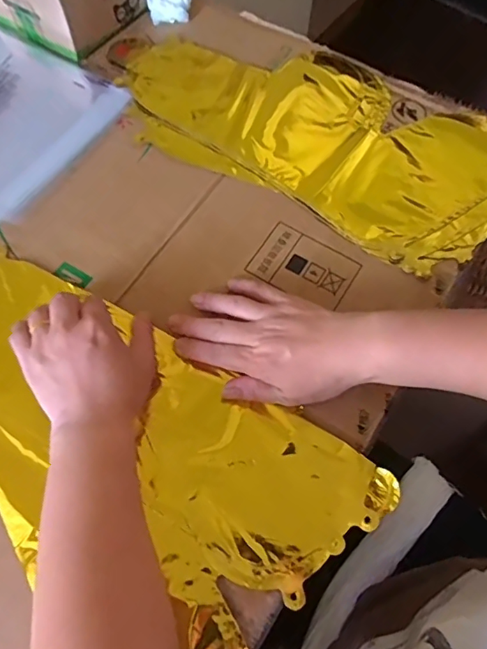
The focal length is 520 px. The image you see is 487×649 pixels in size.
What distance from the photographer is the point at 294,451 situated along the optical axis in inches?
15.76

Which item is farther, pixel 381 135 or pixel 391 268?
pixel 381 135

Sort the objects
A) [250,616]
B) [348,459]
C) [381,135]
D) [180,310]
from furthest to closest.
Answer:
[381,135] → [180,310] → [348,459] → [250,616]

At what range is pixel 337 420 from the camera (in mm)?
421

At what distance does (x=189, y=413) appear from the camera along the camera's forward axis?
413 mm

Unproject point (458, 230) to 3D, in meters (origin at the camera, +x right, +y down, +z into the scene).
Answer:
(0.209, -0.091, 0.509)

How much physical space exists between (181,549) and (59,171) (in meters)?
0.377

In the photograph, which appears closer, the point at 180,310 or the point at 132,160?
the point at 180,310

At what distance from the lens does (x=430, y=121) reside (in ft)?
1.865

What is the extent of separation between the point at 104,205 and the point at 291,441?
286mm

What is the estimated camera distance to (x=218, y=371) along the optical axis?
0.431m

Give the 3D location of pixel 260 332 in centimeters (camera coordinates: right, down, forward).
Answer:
(1.4, 0.7, 40.7)

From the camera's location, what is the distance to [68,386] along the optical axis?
0.361 meters

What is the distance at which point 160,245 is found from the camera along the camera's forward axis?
0.485 meters

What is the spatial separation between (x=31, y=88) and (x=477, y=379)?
1.758 ft

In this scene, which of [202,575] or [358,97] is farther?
[358,97]

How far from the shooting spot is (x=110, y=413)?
350 millimetres

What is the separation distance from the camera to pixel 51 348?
0.373 meters

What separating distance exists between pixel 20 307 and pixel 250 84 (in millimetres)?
338

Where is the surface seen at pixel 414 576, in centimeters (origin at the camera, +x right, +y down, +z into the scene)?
(16.3, 24.0, 47.5)

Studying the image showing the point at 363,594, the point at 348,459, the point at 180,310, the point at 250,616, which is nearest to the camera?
the point at 250,616

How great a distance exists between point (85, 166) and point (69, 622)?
42.0cm

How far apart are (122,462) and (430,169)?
426mm
